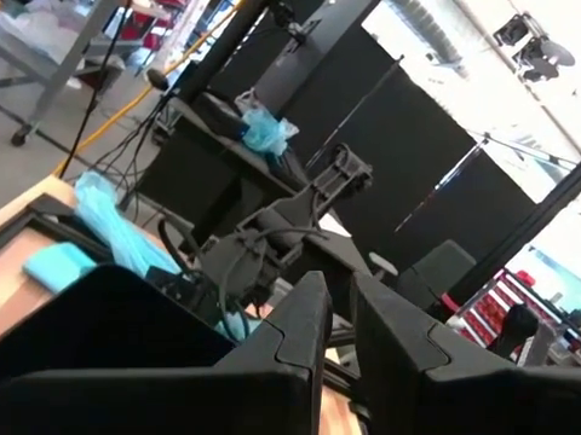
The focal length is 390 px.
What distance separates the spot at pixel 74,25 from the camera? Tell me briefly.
Measured from the camera, the spot at pixel 74,25 is 223.5 cm away.
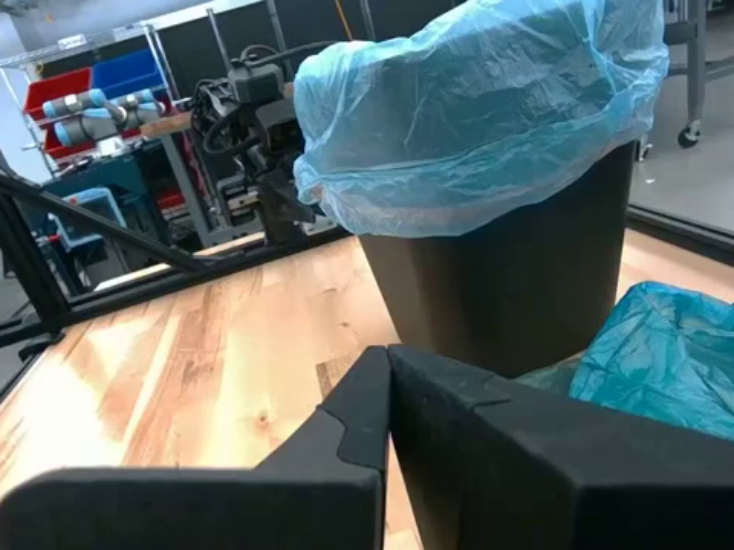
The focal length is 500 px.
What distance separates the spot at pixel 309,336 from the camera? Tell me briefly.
Measured from the camera, the spot at pixel 309,336 is 50.2 cm away.
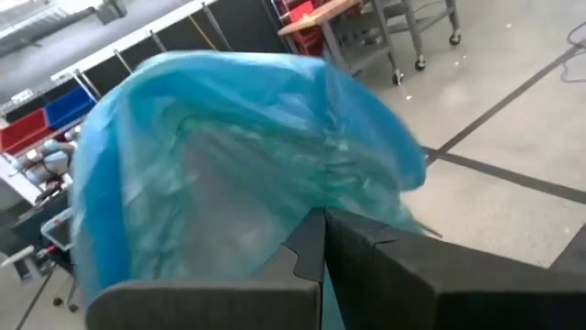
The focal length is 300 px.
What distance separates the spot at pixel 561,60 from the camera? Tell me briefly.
Measured from the camera, the spot at pixel 561,60 is 210.3 cm away.
